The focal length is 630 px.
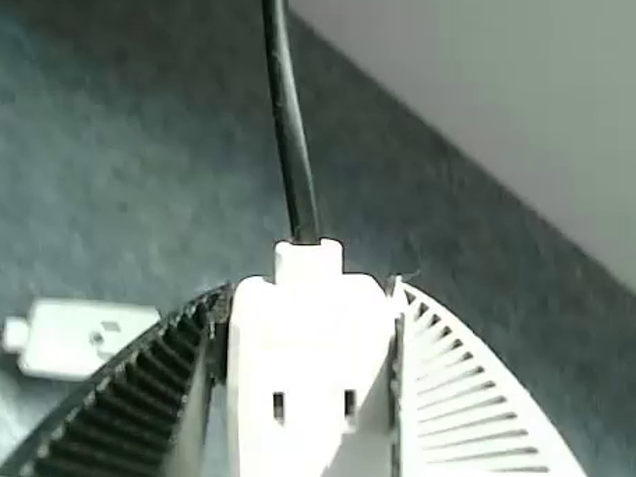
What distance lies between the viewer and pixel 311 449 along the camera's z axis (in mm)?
115

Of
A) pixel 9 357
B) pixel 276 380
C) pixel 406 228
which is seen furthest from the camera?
pixel 406 228

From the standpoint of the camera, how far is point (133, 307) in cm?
27.2

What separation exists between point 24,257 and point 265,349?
0.18m

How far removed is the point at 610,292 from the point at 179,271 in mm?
254

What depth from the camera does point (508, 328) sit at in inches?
13.65

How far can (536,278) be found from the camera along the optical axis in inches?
14.33

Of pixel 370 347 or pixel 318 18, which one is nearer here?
pixel 370 347

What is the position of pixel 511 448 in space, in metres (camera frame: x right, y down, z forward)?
(0.026, 0.029, 0.089)

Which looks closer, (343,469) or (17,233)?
(343,469)

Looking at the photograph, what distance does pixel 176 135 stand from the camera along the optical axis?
0.30m

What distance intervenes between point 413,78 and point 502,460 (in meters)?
0.28

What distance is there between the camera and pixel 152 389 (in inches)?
3.94

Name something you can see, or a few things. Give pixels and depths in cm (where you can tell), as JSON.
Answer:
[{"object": "small white plug", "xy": [74, 341], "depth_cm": 23.7}, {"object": "black cord", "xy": [279, 62]}, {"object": "white outlet block", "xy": [308, 412], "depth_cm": 11.5}]

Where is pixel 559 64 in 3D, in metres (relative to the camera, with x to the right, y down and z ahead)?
(0.112, -0.080, 0.296)

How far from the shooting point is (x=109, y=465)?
8.5 centimetres

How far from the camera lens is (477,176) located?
1.215ft

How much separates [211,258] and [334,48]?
5.80 inches
